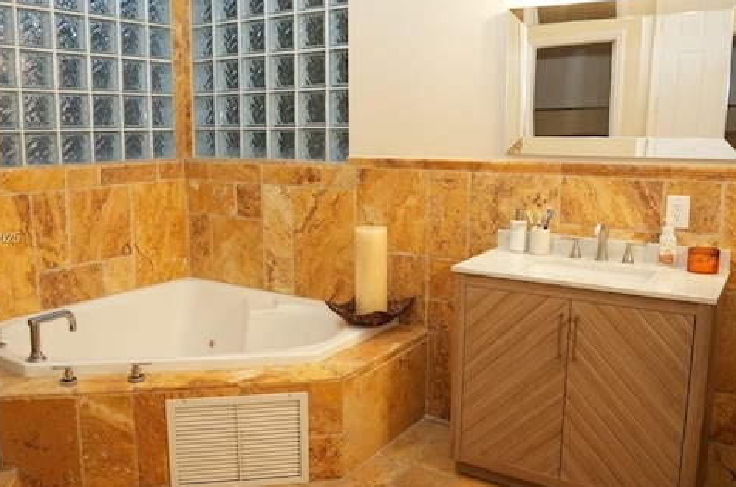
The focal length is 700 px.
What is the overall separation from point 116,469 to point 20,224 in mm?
1233

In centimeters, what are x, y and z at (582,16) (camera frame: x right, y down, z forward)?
(77, -82, 255)

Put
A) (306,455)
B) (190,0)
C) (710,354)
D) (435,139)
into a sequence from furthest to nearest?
1. (190,0)
2. (435,139)
3. (306,455)
4. (710,354)

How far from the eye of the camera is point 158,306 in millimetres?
3514

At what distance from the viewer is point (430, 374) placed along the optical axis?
121 inches

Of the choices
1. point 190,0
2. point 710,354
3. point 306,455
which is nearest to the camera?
point 710,354

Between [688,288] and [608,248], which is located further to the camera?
[608,248]

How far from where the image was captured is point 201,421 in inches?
95.2

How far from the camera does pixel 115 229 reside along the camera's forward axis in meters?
3.38

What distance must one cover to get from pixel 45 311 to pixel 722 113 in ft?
9.35

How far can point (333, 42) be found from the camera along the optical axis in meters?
3.21

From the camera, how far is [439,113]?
9.64ft

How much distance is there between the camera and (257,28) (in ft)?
11.3

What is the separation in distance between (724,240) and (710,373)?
0.52 metres

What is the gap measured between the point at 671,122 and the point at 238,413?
1.80 m

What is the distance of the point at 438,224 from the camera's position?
2.98 meters

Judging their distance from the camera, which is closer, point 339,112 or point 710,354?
point 710,354

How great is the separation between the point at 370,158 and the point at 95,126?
4.45 ft

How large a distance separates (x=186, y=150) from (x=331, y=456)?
6.41 feet

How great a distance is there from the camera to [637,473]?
2233mm

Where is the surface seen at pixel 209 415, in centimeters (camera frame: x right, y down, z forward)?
(-56, 60, 242)

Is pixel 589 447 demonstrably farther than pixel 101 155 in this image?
No

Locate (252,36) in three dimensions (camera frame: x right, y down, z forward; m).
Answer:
(-0.58, -1.04, 3.45)
